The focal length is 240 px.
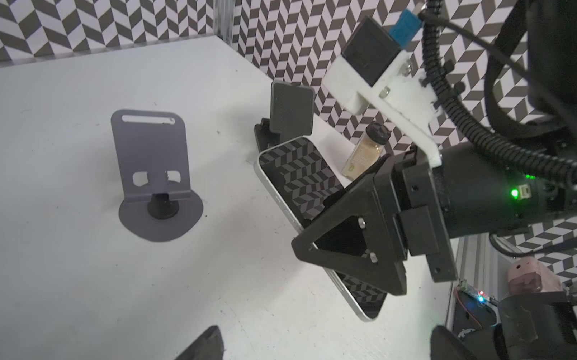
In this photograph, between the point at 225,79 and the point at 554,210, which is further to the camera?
the point at 225,79

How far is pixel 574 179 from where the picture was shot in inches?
3.65

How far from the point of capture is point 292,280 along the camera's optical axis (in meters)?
0.31

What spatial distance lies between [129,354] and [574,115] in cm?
35.0

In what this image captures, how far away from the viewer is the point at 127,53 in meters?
0.50

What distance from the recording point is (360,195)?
12.6cm

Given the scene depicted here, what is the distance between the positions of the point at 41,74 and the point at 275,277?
0.43 metres

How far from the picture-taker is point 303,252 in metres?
0.17

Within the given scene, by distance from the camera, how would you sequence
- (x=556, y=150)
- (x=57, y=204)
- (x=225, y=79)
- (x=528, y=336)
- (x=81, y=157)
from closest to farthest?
(x=556, y=150), (x=528, y=336), (x=57, y=204), (x=81, y=157), (x=225, y=79)

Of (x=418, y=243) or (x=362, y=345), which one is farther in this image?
(x=362, y=345)

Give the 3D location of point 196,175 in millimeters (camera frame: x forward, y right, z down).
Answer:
(374, -129, -3)

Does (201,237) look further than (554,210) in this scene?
Yes

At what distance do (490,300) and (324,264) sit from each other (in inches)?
14.98

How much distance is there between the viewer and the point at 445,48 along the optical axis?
416 millimetres

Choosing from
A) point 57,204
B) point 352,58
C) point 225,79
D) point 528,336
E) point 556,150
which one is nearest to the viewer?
point 556,150

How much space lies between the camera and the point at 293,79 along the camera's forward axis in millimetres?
645

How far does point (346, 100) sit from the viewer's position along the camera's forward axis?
155 millimetres

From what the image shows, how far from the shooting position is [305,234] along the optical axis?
0.527 feet

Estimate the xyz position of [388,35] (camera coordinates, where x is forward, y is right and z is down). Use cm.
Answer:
(13.8, 5.9, -7.8)

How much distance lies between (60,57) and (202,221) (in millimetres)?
348

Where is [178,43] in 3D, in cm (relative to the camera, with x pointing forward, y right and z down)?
(57.6, -22.4, -26.7)

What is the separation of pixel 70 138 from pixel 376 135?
426 millimetres

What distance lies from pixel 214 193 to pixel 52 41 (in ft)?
1.18
